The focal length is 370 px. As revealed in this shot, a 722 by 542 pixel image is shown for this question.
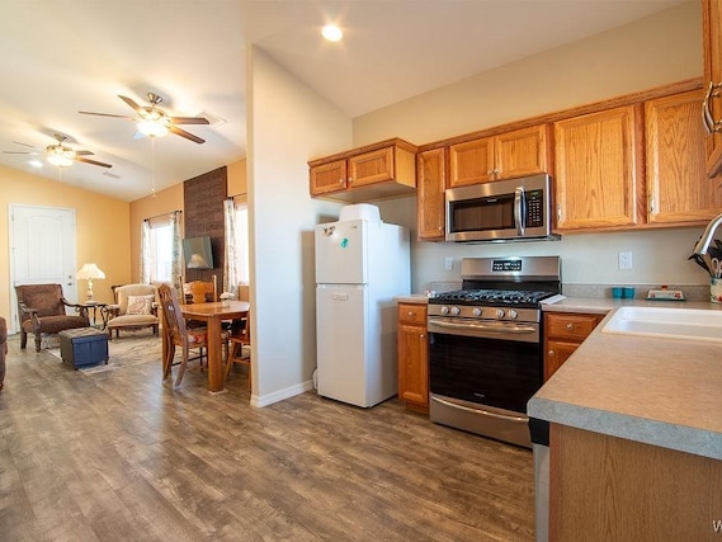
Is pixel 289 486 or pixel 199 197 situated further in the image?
pixel 199 197

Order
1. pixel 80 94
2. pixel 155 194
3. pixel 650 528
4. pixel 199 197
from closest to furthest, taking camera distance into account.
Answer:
pixel 650 528
pixel 80 94
pixel 199 197
pixel 155 194

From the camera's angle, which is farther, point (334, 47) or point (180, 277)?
point (180, 277)

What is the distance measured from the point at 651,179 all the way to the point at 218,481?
9.83 feet

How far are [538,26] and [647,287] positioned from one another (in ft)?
6.33

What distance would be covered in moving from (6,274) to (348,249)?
758cm

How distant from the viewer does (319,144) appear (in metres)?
3.63

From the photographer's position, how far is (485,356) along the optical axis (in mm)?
2417

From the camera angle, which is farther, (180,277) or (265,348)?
(180,277)

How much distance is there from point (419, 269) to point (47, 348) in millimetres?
5766

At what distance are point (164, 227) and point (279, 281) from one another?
18.8 feet

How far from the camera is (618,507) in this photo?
0.61 m

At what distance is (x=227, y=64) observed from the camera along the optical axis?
340 centimetres

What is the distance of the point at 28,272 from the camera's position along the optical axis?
737 centimetres

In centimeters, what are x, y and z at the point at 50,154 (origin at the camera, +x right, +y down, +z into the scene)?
(-438, -165, 546)

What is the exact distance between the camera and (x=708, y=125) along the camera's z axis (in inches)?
38.8

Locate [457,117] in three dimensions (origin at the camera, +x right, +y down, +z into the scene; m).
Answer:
(0.85, -1.34, 3.22)

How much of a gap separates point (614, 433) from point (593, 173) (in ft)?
7.30

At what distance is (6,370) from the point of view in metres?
4.55

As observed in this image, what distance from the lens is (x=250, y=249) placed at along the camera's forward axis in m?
3.10

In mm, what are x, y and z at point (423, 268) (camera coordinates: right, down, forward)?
(589, -24, 3467)

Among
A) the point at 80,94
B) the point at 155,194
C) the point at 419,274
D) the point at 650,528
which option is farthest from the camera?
the point at 155,194

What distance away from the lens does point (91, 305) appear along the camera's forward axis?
612 centimetres
